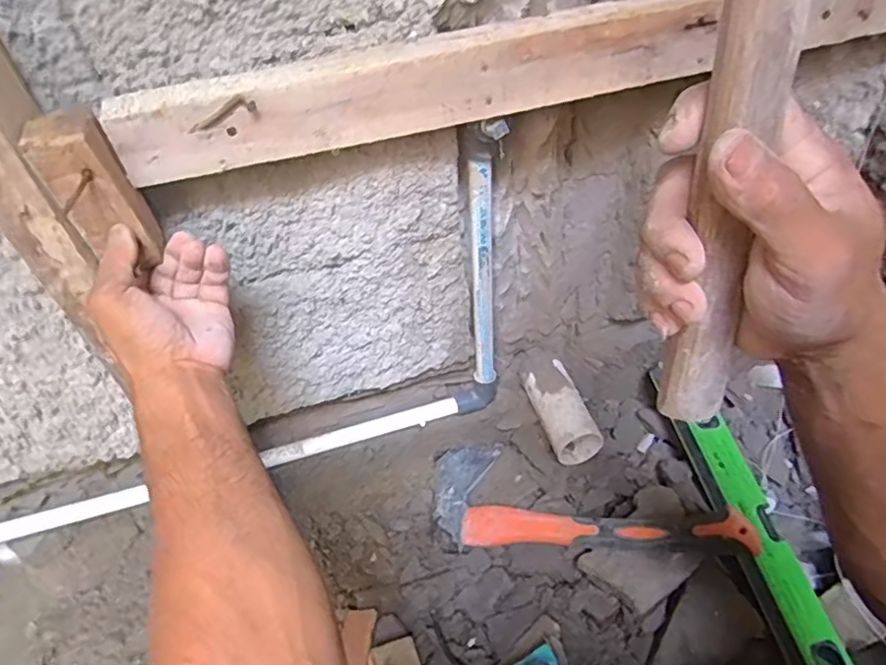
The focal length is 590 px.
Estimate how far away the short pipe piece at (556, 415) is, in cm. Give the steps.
Edges: (531, 351), (586, 461)
Actual span ≈ 16.0 cm
Span in pixels = √((586 − 531)² + (461 − 351)²) = 123 px
Distance = focal length × actual span ÷ span in pixels = 590 × 16.0 ÷ 123 = 76.7 cm
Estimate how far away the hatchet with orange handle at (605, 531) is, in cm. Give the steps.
Edges: (435, 513), (754, 525)
Actual span ≈ 39.0 cm
Span in pixels = √((754 − 435)² + (525 − 513)²) = 319 px
Distance = focal length × actual span ÷ span in pixels = 590 × 39.0 ÷ 319 = 72.1 cm
